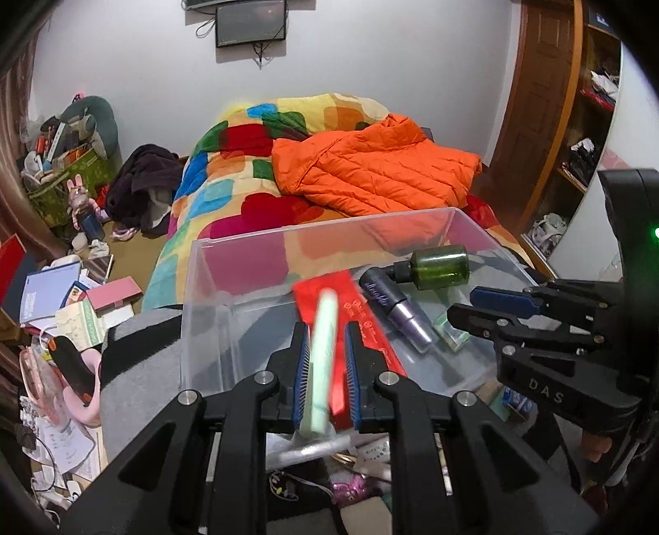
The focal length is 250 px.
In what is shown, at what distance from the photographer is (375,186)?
48.4 cm

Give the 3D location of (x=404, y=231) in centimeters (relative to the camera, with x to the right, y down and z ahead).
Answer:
(7.2, -3.3, 23.5)

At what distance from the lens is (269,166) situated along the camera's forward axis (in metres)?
0.62

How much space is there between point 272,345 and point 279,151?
53.4cm

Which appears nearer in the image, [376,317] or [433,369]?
[433,369]

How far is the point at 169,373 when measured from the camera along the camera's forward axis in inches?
6.48

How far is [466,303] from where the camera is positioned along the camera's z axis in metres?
0.24

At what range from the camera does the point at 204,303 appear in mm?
161

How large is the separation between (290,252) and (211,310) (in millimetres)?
81

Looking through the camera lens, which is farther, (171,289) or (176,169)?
(176,169)

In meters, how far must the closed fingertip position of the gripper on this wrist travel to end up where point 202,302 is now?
0.09

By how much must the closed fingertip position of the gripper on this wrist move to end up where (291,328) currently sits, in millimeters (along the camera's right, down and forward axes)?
(-33, 19, 82)

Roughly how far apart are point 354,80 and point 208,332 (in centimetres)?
173.0

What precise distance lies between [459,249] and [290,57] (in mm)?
1574

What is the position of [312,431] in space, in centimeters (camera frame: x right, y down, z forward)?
(-0.8, 8.0, 10.3)

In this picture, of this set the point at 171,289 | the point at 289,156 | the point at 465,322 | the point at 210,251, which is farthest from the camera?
the point at 289,156

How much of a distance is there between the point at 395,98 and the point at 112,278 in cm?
188.8

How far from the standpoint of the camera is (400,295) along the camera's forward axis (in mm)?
211

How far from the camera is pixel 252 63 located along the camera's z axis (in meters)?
1.09

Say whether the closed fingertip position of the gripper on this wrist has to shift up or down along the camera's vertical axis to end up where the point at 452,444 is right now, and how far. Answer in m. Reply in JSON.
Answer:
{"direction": "down", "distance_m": 0.019}

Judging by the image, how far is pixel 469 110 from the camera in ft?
5.22

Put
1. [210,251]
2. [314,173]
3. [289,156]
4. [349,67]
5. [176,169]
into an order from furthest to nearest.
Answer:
[349,67], [176,169], [289,156], [314,173], [210,251]

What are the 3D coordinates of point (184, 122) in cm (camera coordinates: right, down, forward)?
(-91.9, -90.8, 121.7)

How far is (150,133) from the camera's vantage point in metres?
1.16

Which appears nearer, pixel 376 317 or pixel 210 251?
pixel 210 251

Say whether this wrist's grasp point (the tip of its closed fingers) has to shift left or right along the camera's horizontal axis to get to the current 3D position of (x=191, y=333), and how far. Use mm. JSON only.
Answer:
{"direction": "left", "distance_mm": 76}

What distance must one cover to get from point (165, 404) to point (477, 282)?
0.30 metres
